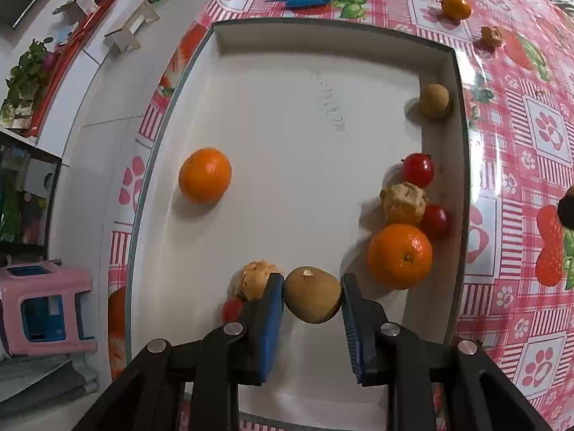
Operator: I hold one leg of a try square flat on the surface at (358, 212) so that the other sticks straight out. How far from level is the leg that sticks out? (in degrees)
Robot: 90 degrees
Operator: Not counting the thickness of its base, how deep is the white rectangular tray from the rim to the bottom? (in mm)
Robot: 27 mm
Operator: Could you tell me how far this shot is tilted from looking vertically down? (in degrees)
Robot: 12 degrees
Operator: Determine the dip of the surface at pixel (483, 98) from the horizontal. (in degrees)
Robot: 0 degrees
